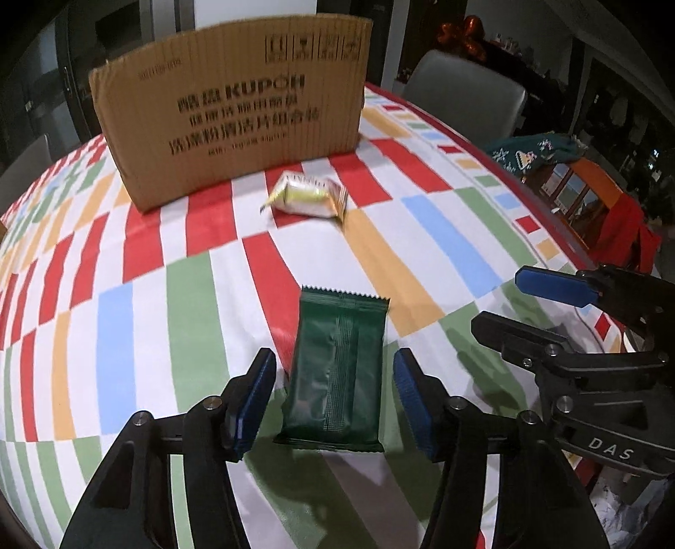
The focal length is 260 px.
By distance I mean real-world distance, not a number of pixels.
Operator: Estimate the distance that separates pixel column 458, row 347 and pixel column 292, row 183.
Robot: Looks like 16.0 centimetres.
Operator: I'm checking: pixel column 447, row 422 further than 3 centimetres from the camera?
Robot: Yes.
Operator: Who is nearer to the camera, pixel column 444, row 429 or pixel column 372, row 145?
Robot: pixel column 444, row 429
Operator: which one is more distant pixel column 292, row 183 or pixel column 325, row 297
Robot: Pixel column 292, row 183.
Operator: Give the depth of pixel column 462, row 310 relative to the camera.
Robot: Pixel column 462, row 310 sits about 16.3 centimetres away.
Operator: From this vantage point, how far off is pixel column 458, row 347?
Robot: About 14.9 centimetres.
